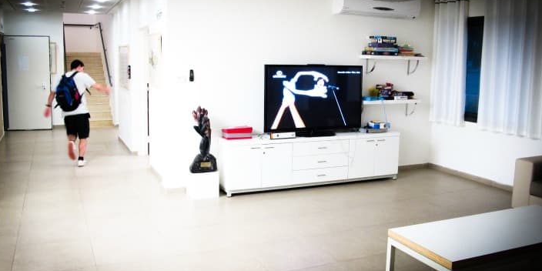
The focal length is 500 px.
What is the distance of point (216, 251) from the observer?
3922 millimetres

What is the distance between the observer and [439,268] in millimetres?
2792

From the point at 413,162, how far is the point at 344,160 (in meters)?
1.58

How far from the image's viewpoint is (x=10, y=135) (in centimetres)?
956

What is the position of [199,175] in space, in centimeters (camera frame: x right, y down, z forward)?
(-76, 43, 530)

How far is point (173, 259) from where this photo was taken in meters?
3.74

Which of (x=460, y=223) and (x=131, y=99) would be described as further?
(x=131, y=99)

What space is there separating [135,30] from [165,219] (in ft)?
12.5

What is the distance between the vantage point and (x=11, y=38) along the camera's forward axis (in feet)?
33.5

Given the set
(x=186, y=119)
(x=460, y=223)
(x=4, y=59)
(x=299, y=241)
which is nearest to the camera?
(x=460, y=223)

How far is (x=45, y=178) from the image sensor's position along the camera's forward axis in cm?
619

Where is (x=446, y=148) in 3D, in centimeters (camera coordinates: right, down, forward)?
(244, 19, 693)

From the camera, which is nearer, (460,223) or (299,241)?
(460,223)

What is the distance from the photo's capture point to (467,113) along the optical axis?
667cm

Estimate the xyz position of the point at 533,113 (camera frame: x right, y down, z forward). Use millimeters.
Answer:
(2942, -246, 5596)

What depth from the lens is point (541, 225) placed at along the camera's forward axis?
3414 millimetres

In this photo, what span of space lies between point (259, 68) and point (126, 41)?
3.35 metres

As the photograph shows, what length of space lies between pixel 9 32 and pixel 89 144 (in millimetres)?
3557

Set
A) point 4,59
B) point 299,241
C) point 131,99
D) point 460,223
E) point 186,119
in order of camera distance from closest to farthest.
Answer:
1. point 460,223
2. point 299,241
3. point 186,119
4. point 131,99
5. point 4,59

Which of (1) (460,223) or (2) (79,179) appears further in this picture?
(2) (79,179)

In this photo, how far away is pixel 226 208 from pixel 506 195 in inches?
129

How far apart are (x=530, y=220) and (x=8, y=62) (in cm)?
1006

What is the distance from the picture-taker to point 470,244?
9.81 feet
